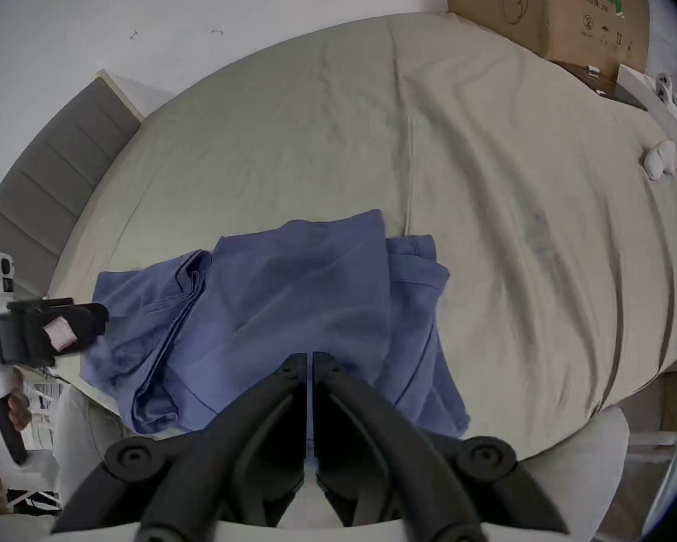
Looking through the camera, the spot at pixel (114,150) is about 67 centimeters away.
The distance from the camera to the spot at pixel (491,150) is 21 centimeters.
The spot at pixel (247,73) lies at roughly 55 centimeters from the camera.
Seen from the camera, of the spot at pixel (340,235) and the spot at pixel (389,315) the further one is the spot at pixel (340,235).
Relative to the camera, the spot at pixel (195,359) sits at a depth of 19 centimeters.
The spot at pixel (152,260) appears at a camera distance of 28 centimeters.
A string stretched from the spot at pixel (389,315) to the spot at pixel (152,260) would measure 31 centimeters.
